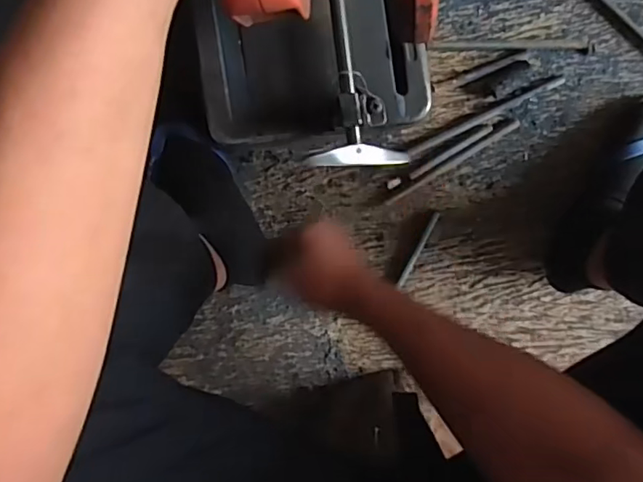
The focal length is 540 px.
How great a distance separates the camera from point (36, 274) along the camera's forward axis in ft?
0.594

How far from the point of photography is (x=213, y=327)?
0.721 metres

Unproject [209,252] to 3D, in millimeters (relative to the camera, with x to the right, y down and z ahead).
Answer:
(-106, 8, 553)

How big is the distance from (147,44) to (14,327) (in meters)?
0.102

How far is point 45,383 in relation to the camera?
19.0 cm

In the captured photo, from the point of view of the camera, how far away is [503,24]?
24.72 inches

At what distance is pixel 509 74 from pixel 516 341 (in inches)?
13.31

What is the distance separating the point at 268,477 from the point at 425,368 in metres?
0.132

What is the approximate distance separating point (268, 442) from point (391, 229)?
0.333m

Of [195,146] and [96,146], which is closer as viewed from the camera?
[96,146]

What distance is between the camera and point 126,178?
210 mm

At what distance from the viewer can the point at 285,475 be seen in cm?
41.4

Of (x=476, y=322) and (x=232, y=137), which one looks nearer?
(x=232, y=137)

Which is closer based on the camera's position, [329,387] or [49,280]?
[49,280]

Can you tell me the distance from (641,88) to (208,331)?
2.039ft

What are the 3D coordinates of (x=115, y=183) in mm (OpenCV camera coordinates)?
(-72, -22, 201)

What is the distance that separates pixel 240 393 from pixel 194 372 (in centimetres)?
6.4

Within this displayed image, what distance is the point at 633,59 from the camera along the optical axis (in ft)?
2.013

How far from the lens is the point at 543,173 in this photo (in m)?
0.636

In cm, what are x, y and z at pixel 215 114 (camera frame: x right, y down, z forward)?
(-11.6, -14.4, 61.2)

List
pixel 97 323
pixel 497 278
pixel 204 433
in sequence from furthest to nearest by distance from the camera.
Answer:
1. pixel 497 278
2. pixel 204 433
3. pixel 97 323

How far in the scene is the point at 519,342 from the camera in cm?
69.2

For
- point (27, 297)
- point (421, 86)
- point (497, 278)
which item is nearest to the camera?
point (27, 297)
